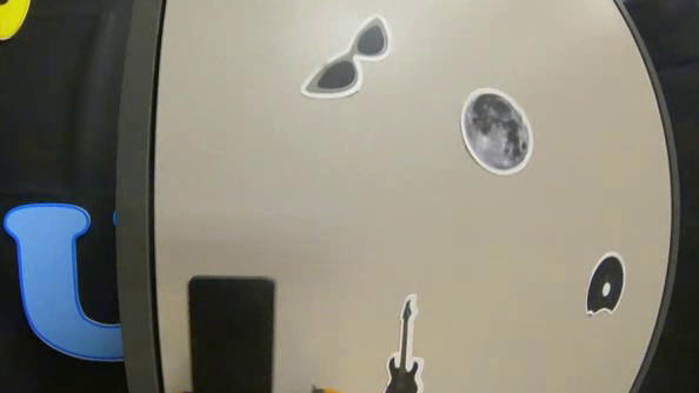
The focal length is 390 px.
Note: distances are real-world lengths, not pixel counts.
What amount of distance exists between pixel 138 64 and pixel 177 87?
0.83 inches

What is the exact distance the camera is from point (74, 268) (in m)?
0.463

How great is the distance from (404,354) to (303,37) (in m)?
0.162

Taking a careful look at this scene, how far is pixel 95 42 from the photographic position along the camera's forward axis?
0.483 meters

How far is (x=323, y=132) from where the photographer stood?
0.488 ft

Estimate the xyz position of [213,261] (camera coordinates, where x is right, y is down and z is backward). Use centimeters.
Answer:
(-5.0, 2.8, -13.5)

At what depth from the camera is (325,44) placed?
0.493ft

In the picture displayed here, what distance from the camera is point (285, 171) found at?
14.4 centimetres

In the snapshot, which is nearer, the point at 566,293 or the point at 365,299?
the point at 365,299

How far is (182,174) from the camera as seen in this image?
133 millimetres

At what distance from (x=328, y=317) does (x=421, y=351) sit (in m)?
0.051

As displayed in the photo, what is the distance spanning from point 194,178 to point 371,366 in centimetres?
11.7

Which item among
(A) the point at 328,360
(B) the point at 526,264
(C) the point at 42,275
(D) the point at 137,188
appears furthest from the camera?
(C) the point at 42,275

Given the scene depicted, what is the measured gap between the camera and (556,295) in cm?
18.5

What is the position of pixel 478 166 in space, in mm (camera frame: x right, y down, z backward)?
(59, -16, -169)

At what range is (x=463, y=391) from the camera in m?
0.169

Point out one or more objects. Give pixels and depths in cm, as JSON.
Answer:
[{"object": "black vertical bar handle", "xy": [232, 357], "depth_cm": 11.8}, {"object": "cabinet door", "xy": [432, 264], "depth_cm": 16.2}]

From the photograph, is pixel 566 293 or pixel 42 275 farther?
pixel 42 275
